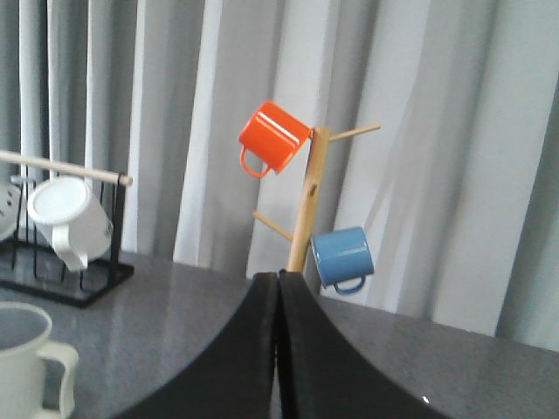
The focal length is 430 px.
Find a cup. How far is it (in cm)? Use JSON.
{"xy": [272, 134], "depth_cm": 50.8}
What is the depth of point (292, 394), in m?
0.070
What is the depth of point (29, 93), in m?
0.796
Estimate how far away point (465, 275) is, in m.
0.665
